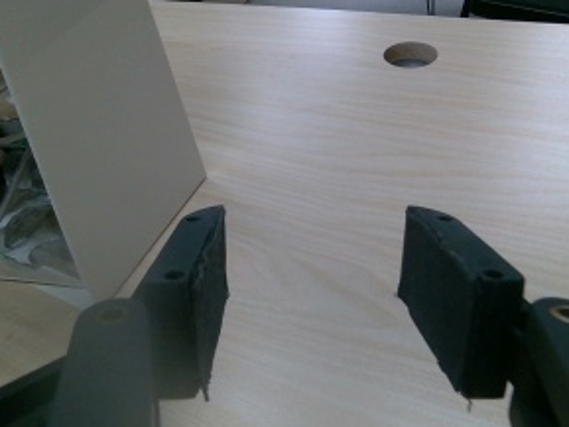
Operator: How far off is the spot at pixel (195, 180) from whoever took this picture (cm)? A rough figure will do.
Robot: 31
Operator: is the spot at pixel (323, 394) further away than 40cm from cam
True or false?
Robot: false
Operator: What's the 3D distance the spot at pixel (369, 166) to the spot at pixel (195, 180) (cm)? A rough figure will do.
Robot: 12
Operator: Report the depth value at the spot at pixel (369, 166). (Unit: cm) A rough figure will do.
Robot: 31
